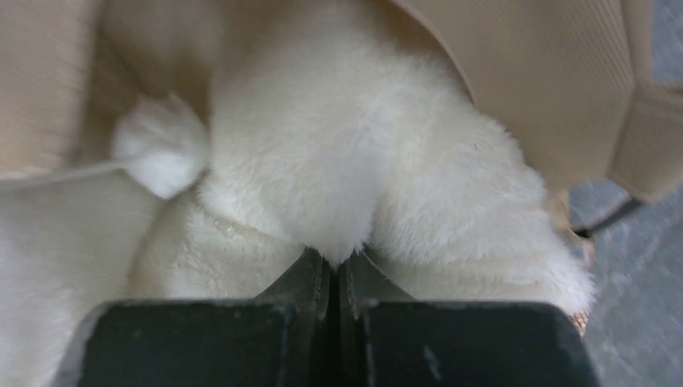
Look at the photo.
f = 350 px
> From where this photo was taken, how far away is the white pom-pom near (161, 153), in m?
0.127 metres
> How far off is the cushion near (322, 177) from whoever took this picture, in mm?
116 millimetres
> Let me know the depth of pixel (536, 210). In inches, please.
4.5 inches
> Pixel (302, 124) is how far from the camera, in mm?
121 millimetres
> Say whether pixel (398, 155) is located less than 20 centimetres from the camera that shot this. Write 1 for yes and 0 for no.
1
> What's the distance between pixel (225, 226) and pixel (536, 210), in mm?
109 millimetres
